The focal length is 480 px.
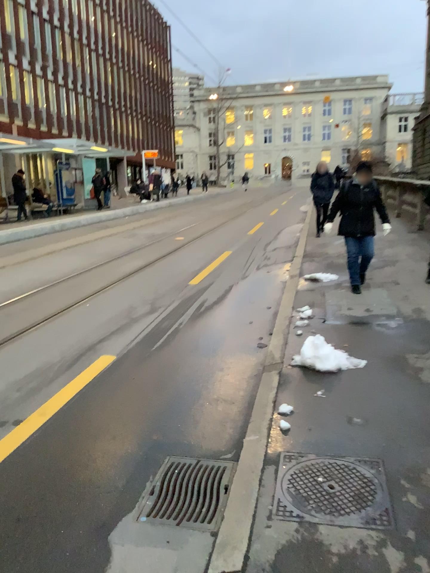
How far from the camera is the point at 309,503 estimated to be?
2.12m

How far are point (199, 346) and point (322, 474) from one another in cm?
222

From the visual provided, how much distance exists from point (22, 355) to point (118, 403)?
4.76ft

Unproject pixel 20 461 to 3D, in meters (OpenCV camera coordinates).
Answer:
(-1.10, 1.02, 2.69)

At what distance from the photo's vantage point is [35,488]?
2453mm

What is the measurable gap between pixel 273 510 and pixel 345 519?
1.00 feet

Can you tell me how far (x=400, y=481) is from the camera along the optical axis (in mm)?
2230

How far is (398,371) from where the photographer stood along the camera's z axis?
340 cm

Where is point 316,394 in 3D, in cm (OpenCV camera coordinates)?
(67, 75, 314)

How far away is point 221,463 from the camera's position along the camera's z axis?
2.62 metres

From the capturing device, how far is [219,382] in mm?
3619

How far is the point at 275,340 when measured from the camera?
435 cm

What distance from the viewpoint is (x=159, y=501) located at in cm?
231

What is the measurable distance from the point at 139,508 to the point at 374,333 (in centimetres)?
274

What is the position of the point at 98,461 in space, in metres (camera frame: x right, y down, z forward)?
(-0.65, 1.01, 2.67)

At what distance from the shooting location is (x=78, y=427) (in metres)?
3.04

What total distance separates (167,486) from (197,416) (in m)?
0.71
